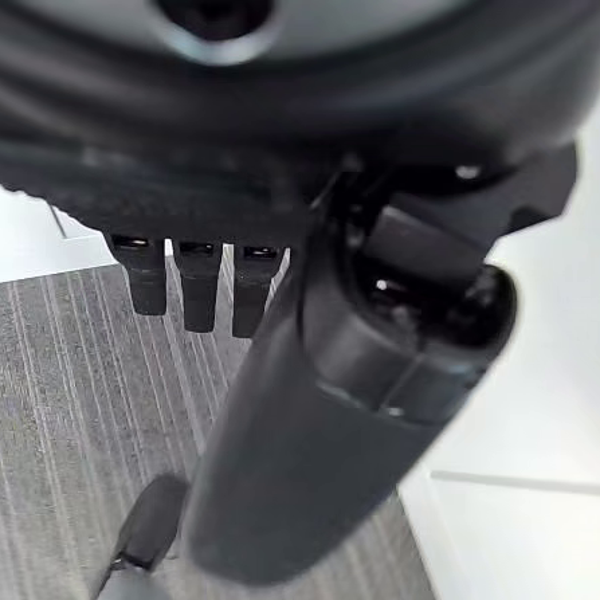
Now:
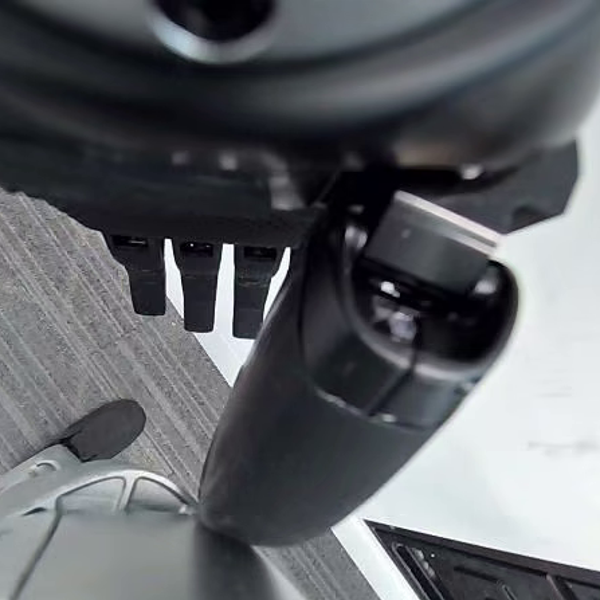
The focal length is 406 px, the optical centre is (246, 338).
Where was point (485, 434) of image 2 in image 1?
out of view
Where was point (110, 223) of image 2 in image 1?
on the gripper
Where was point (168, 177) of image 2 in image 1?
on the gripper
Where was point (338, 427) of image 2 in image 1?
on the gripper
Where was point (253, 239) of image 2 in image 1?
on the gripper
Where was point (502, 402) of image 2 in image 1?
out of view
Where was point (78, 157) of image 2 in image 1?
on the gripper
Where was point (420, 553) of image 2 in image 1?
out of view
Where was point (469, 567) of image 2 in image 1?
out of view
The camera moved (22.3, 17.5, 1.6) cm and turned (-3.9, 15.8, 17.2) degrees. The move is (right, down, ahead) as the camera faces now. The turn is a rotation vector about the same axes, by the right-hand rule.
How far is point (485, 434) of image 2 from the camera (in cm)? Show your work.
Same point in image 1: out of view, so can't triangulate
Depth ≈ 30.1 cm
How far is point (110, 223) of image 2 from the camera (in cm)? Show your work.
Same point in image 1: it moves with the camera, so can't triangulate
Depth ≈ 8.1 cm
